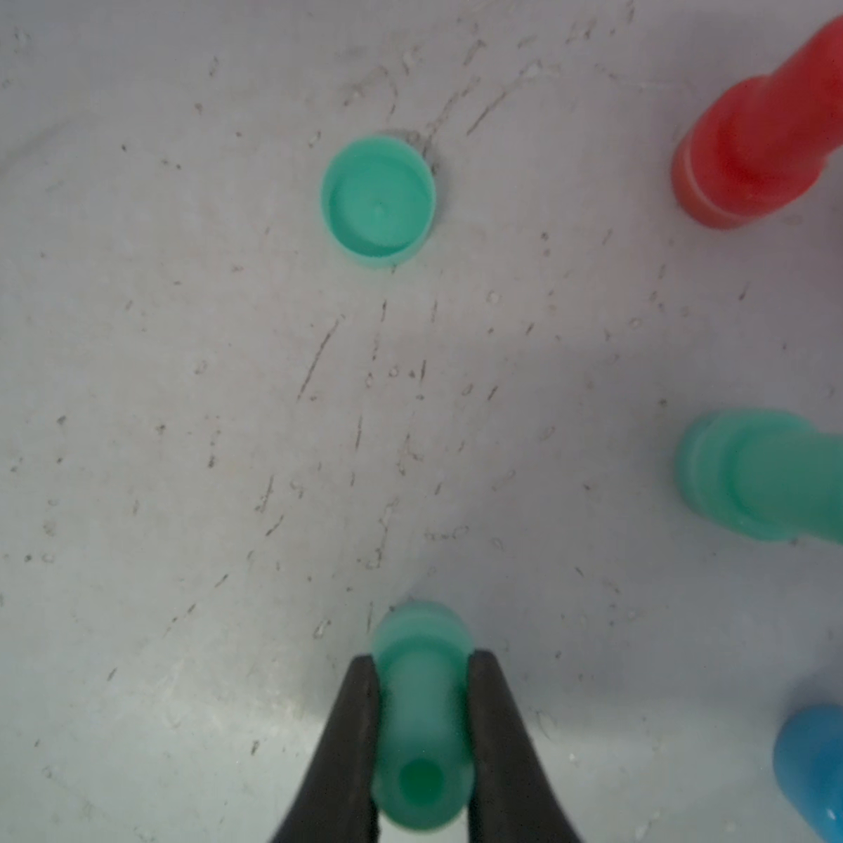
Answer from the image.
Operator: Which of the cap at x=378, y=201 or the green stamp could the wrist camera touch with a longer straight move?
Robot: the cap
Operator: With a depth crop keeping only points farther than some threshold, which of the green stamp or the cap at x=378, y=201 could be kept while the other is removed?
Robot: the cap
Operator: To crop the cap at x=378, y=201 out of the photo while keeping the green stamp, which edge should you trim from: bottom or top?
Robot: top
